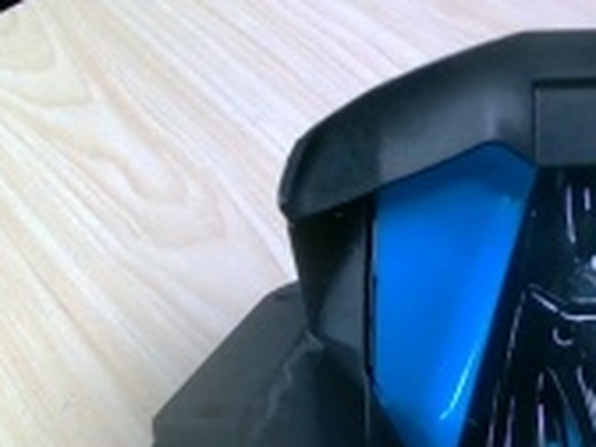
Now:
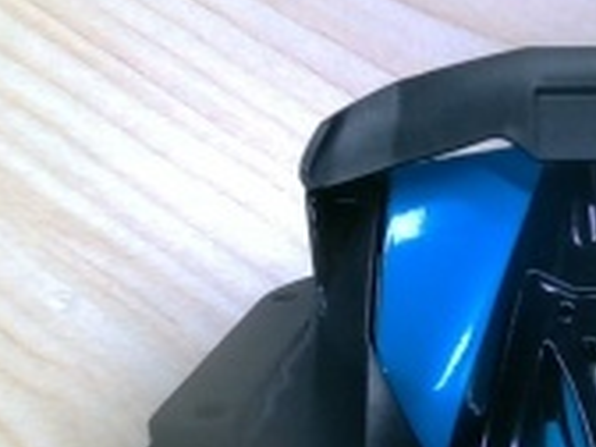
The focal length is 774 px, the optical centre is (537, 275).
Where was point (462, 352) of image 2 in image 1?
moved
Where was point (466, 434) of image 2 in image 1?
moved
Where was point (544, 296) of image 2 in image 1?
moved
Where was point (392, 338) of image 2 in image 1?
moved
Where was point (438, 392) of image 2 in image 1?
moved
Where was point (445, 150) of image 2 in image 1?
moved
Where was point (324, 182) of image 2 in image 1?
moved
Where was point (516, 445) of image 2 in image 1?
moved
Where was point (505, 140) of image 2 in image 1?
moved
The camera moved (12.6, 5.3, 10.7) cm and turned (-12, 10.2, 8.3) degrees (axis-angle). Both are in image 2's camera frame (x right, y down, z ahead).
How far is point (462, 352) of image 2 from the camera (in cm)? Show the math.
Match in image 1: it moved, so can't triangulate
Depth: about 7.5 cm
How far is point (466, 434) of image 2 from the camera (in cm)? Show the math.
Match in image 1: it moved, so can't triangulate
Depth: about 7.4 cm
